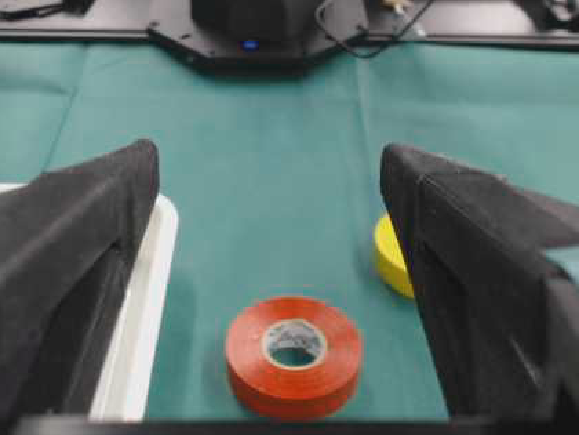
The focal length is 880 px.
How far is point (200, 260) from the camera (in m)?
0.563
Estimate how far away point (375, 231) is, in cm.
59.1
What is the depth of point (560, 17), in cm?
88.1
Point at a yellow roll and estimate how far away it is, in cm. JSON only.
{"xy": [389, 257], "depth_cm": 53.4}
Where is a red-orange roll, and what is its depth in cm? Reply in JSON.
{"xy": [294, 351], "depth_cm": 49.4}
